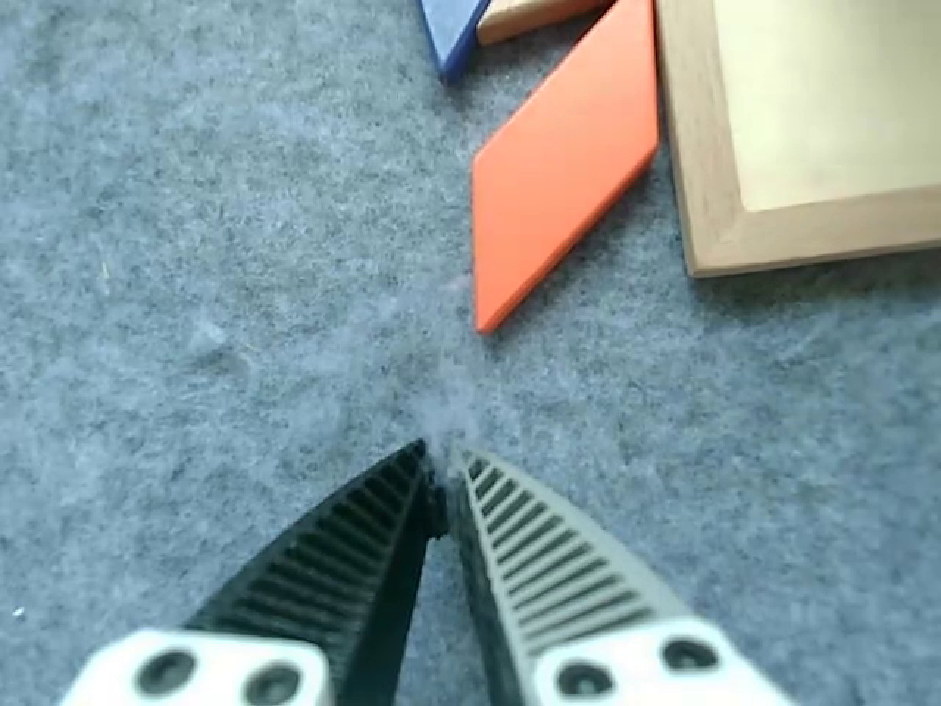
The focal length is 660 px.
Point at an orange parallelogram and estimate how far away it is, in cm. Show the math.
Location: (566, 163)
Edge pixels: (512, 116), (608, 205)
Apparent size = sqrt((608 - 512)^2 + (205 - 116)^2) = 131 px
Real size ≈ 2.5 cm
Distance = focal length * real size / apparent size = 660 * 2.5 / 131 = 12.6 cm
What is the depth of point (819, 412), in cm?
12.6
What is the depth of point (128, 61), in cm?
15.1
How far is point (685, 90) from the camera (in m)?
0.125
